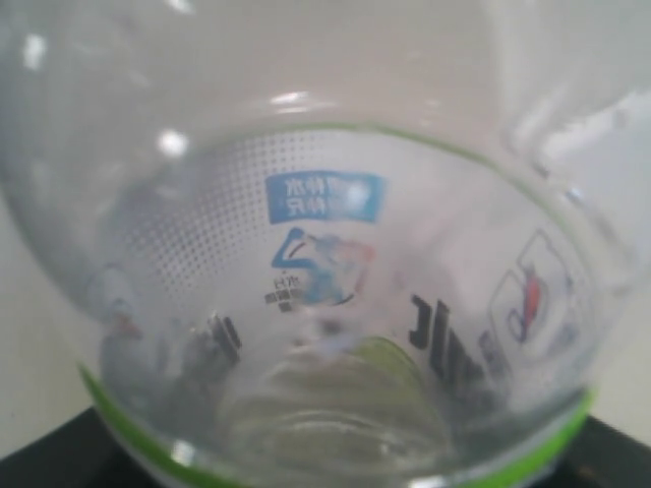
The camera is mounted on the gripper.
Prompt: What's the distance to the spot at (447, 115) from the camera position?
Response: 32.7 centimeters

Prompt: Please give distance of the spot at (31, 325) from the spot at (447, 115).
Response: 26.4 centimeters

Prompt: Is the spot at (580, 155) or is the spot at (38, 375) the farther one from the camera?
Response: The spot at (580, 155)

